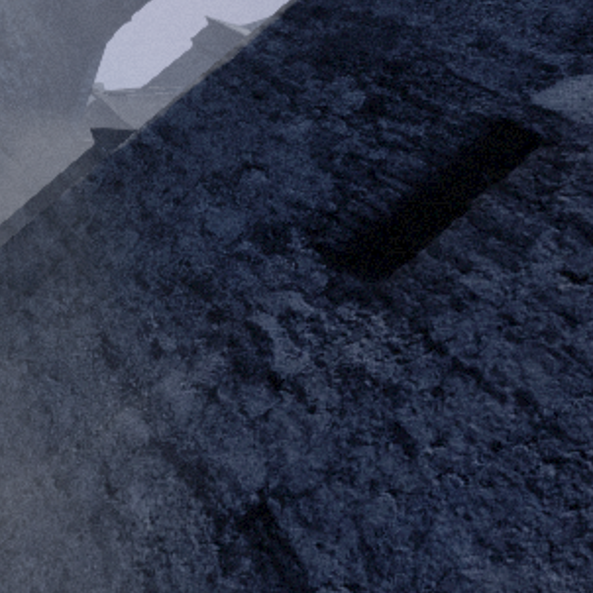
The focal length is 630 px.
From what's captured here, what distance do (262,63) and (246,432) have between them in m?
2.06

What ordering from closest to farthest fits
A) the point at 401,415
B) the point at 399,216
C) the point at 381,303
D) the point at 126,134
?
the point at 401,415 < the point at 381,303 < the point at 399,216 < the point at 126,134

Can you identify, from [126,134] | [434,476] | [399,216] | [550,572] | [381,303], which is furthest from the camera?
[126,134]

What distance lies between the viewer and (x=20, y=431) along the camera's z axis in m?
2.51

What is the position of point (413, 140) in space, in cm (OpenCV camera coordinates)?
(45, -64, 265)

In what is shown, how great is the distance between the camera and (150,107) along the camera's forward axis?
101ft

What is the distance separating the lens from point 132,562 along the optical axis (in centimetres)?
204

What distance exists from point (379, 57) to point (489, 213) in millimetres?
1097

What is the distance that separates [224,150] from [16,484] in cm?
178

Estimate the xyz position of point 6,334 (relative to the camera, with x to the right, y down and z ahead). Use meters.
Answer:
(-1.42, 0.18, 2.87)

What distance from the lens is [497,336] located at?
2.07 metres

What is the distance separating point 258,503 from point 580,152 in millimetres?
1620

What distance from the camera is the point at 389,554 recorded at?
71.7 inches

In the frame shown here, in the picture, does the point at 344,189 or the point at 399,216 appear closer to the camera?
the point at 399,216

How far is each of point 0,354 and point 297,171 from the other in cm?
162

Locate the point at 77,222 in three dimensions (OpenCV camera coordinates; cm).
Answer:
(-116, -39, 315)

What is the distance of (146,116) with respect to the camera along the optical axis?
97.6 feet

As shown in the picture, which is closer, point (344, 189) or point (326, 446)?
point (326, 446)

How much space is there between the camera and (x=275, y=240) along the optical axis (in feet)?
8.55

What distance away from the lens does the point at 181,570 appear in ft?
6.48

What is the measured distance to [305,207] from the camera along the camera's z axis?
2652 mm

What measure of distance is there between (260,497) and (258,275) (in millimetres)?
889
